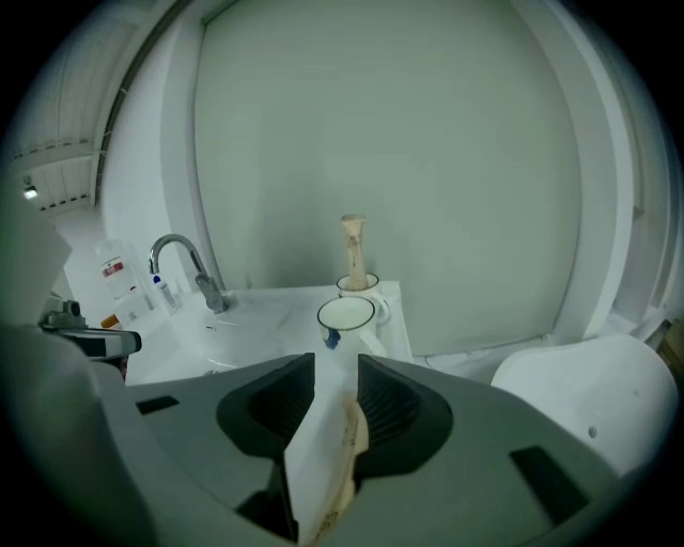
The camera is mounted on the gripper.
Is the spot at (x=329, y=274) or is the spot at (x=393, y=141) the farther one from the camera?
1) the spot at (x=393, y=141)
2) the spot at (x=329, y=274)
2
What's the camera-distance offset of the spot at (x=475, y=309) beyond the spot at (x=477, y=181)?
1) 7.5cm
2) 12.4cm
2
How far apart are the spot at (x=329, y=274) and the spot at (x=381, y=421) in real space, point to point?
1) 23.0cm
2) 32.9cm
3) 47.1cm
3
